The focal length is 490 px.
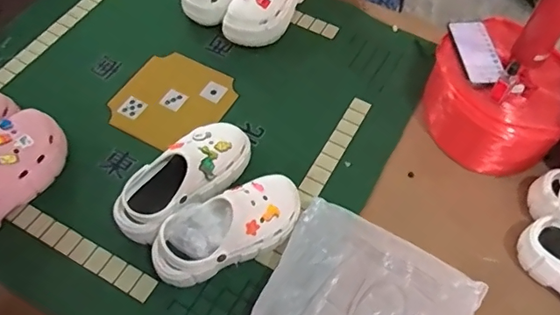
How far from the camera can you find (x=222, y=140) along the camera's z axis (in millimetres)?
816

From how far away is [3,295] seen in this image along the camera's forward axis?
2.499 ft

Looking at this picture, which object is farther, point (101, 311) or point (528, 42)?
point (528, 42)

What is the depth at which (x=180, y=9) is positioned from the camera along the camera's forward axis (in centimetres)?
104.4

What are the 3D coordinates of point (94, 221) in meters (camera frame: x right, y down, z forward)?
(-0.307, 0.106, 0.822)

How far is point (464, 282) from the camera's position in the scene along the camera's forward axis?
0.709 meters

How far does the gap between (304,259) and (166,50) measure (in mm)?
535

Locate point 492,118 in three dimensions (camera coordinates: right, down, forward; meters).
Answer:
(0.369, -0.067, 0.831)

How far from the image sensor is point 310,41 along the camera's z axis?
1045mm

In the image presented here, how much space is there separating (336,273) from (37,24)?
79.5cm

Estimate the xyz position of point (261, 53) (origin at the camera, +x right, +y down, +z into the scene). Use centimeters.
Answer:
(-3.8, -21.8, 103.3)

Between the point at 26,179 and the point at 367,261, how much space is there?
55.6 cm

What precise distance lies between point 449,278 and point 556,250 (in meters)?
0.178

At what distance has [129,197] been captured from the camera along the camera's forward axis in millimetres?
772

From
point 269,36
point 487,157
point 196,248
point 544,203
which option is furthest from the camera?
point 269,36

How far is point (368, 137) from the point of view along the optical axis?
3.031ft

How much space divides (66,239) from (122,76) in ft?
1.126

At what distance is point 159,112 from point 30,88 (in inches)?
10.00

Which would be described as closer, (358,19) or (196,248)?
(196,248)

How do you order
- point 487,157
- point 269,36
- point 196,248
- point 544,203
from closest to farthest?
point 196,248
point 544,203
point 487,157
point 269,36

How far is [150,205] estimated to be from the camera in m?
0.801

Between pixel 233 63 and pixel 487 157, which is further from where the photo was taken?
pixel 233 63

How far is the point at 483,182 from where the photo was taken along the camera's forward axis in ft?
2.772
